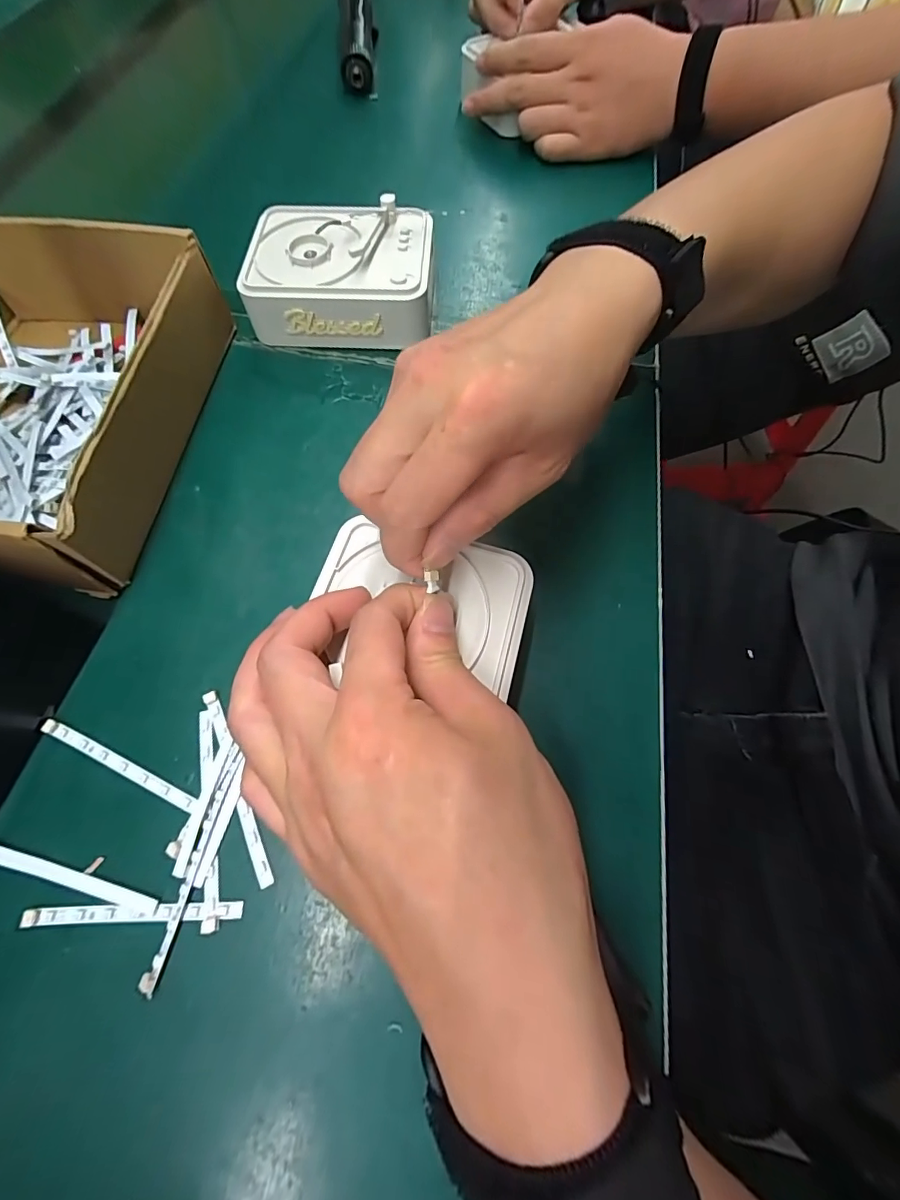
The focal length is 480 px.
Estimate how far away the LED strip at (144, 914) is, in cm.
20.0
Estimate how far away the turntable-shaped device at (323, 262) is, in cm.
34.1
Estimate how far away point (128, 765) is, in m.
0.224
